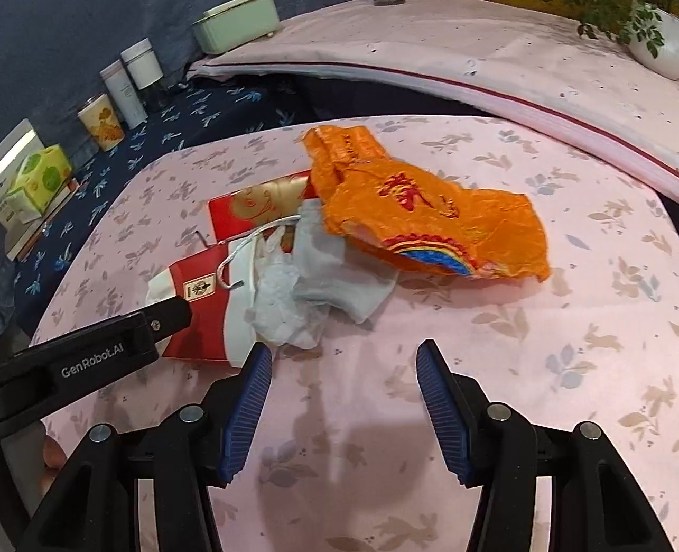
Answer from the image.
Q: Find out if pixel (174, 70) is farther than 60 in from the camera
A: nope
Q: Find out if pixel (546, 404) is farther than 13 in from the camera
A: nope
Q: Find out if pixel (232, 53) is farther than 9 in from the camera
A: yep
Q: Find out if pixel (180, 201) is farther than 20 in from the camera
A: nope
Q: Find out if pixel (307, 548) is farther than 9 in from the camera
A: nope
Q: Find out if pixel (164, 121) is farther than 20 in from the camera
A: yep
